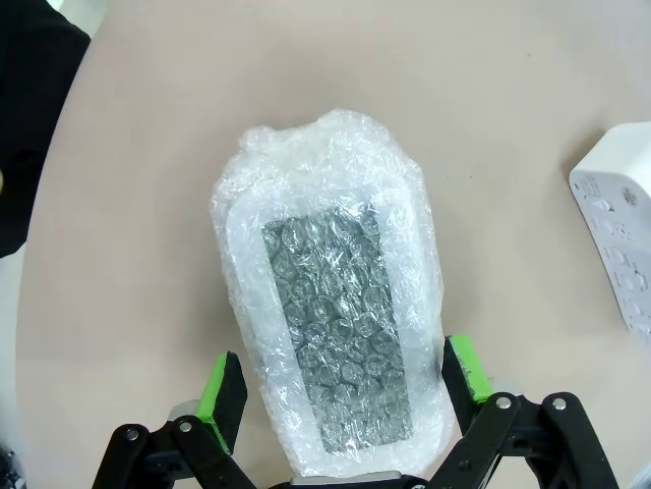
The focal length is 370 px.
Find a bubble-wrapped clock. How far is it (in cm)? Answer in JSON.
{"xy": [321, 214], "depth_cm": 12.7}
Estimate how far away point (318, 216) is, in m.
0.13
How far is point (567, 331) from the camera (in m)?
0.19
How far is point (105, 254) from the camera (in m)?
0.19
